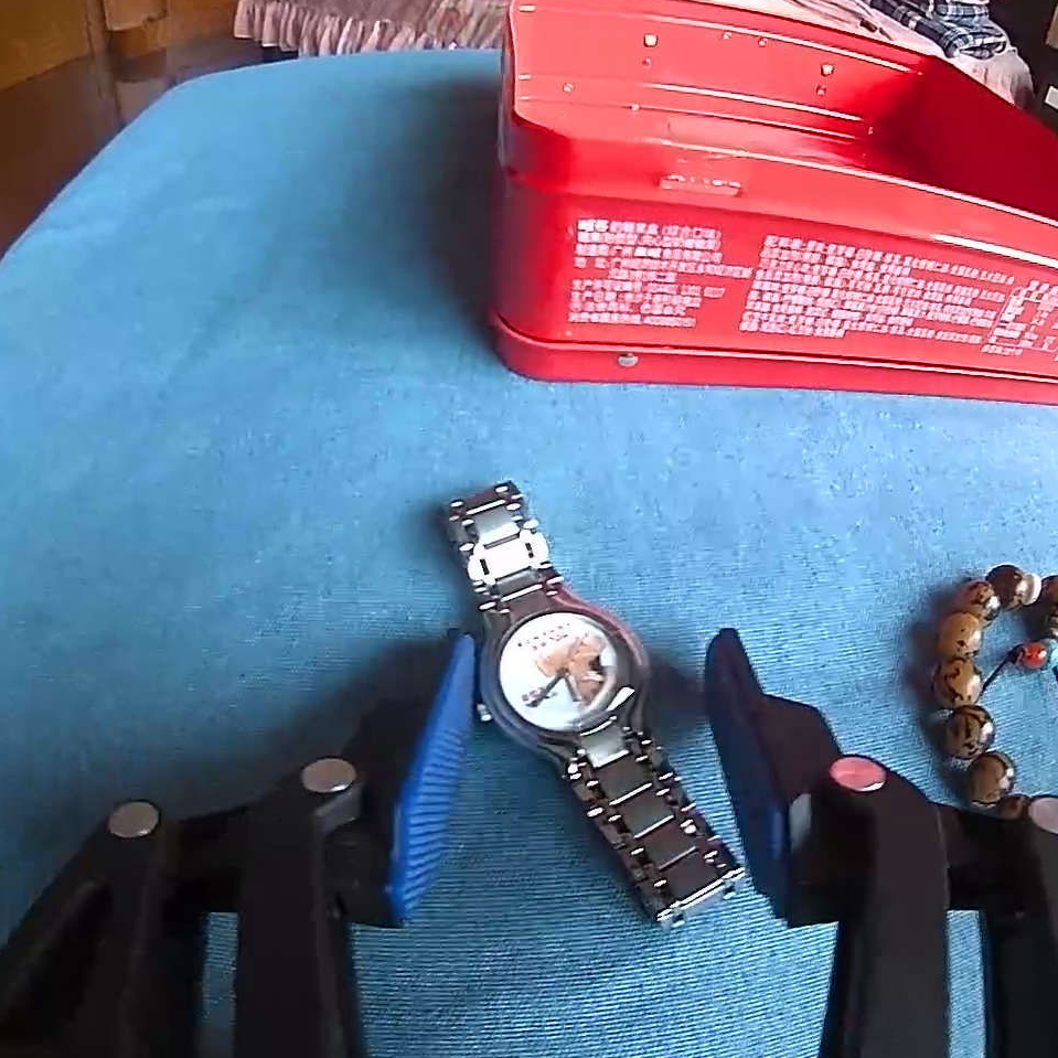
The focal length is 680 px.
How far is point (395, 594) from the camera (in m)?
0.131
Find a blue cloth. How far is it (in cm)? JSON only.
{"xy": [127, 545], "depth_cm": 12.7}
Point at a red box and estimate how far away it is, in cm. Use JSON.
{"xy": [734, 196], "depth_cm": 13.7}
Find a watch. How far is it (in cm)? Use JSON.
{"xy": [563, 669], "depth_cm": 11.3}
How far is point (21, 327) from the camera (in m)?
0.171
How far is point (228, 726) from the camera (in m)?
0.107
